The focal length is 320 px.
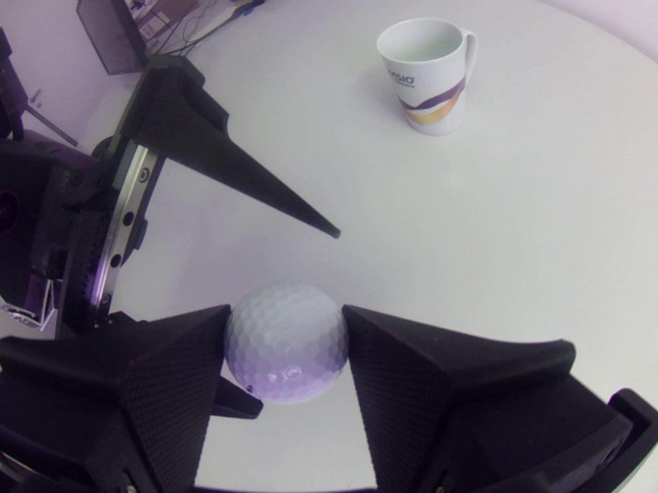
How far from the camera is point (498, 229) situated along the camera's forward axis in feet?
0.793

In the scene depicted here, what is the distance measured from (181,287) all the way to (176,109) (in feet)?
0.972

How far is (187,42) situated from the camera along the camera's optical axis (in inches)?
29.69

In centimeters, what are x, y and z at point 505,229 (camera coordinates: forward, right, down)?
(23.9, 15.3, -1.3)

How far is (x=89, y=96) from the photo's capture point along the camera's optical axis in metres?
1.844

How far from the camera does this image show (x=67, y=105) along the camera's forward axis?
1.735m

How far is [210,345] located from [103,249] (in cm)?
6.2

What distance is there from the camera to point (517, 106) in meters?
0.275

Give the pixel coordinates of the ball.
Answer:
(285, 340)

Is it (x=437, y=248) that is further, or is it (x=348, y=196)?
(x=348, y=196)

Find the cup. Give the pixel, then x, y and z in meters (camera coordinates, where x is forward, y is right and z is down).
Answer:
[430,75], at (0.222, 0.088, -0.138)

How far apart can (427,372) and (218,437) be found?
0.276 metres

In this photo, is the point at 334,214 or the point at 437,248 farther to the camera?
the point at 334,214

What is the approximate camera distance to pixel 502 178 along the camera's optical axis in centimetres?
25.6

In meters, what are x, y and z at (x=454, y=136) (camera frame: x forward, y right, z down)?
(0.291, 0.132, -0.110)

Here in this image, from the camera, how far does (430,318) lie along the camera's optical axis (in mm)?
238

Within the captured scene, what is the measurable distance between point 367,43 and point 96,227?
0.460m

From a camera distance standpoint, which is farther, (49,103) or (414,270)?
(49,103)

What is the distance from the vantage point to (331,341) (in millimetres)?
111
